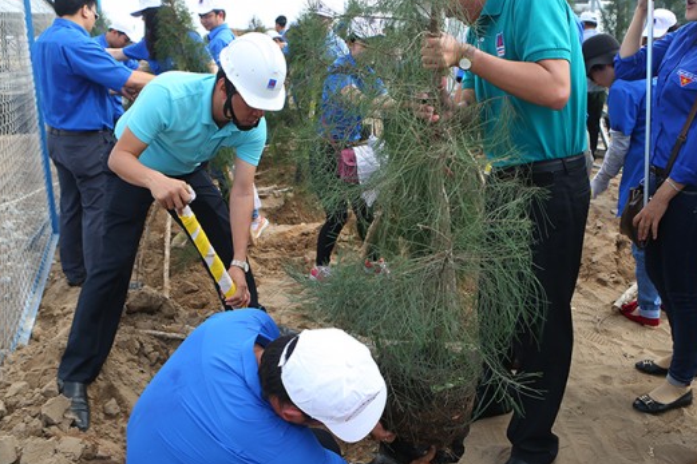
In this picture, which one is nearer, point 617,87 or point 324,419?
point 324,419

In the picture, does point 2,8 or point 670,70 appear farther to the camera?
point 2,8

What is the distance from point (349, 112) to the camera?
2295 mm

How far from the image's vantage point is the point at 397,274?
2127 mm

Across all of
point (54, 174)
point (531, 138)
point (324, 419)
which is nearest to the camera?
point (324, 419)

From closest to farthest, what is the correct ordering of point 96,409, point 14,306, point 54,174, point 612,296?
point 96,409 → point 14,306 → point 612,296 → point 54,174

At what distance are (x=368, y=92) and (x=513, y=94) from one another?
51cm

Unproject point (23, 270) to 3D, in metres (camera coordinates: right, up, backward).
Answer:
(-2.12, -0.25, -4.20)

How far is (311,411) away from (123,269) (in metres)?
1.67

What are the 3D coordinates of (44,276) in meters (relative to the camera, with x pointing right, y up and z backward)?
(-2.26, -0.32, -4.79)

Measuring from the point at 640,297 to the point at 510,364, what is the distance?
5.87ft

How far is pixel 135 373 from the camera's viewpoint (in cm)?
334

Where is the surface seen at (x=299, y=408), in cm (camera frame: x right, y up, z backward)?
(-13, -48, -171)

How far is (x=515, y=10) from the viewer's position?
6.61 feet

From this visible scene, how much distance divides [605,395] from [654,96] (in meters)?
1.56

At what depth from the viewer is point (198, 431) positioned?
5.78ft

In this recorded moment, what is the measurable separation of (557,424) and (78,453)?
2.13m

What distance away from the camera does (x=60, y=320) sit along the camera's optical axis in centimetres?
402

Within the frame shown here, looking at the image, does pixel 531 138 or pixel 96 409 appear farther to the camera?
pixel 96 409

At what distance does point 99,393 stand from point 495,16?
8.20ft

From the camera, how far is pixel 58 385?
303 centimetres

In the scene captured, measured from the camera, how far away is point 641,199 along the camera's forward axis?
112 inches

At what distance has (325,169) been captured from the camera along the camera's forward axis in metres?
2.54
